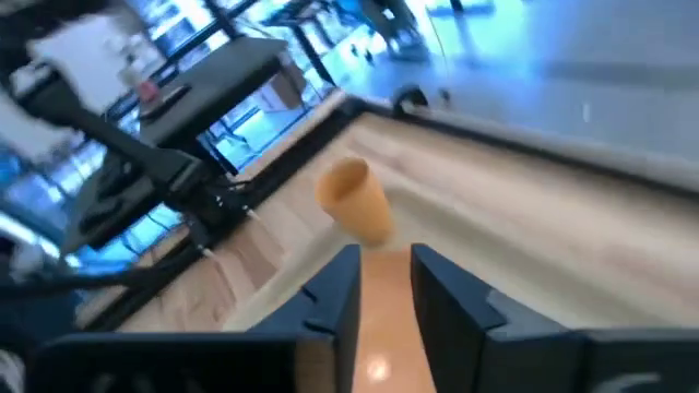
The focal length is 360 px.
<question>Estimate the distance between the camera and the spot at pixel column 316, row 120.</question>
<answer>0.824 m</answer>
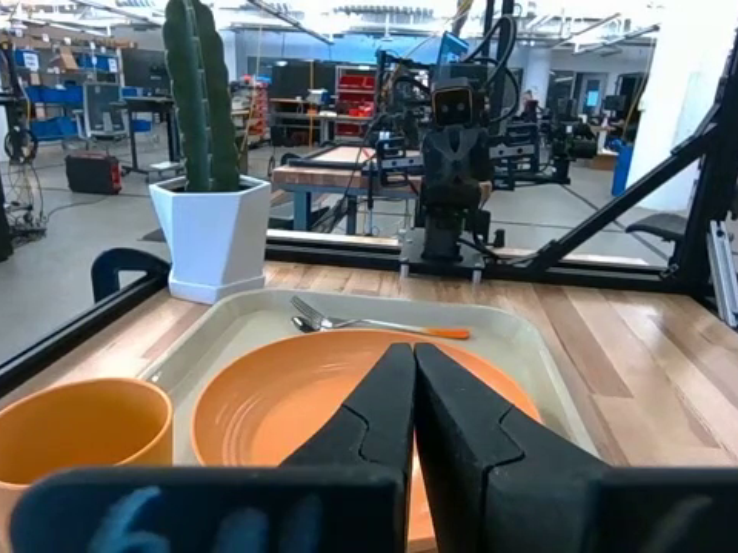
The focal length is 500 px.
<question>Estimate the distance between the camera and the spot at pixel column 282, row 43.</question>
<answer>4.615 m</answer>
